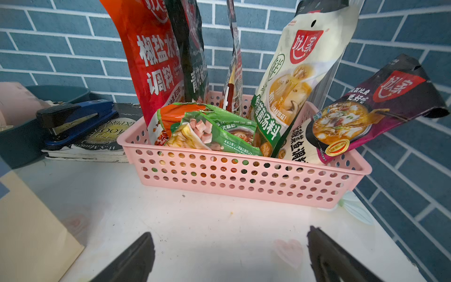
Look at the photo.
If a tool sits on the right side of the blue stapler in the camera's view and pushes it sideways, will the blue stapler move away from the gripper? yes
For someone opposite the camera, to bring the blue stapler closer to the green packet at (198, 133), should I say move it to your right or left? left
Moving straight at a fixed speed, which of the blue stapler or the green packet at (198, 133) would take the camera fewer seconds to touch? the green packet
